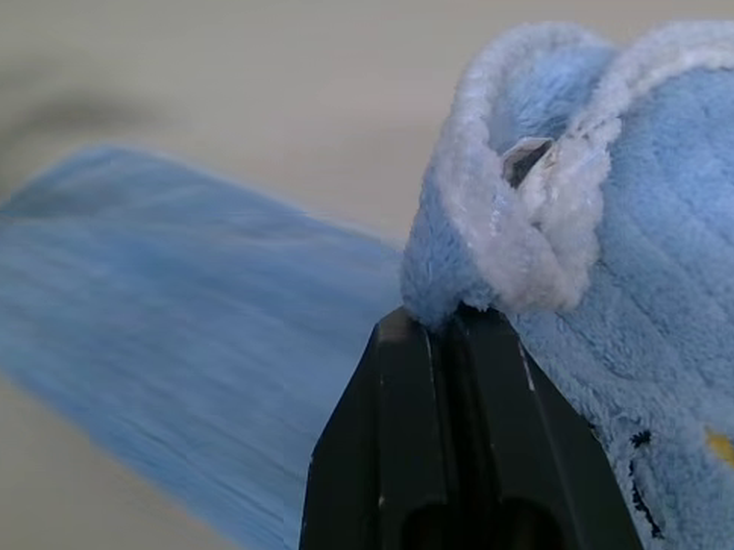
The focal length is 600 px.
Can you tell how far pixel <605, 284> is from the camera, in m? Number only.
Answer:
0.10
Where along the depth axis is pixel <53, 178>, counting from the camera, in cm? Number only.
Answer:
29
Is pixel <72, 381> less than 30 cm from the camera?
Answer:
Yes.
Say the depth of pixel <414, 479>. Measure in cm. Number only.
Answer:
6
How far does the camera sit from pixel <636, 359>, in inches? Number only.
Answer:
4
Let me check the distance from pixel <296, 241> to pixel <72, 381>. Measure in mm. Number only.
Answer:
87
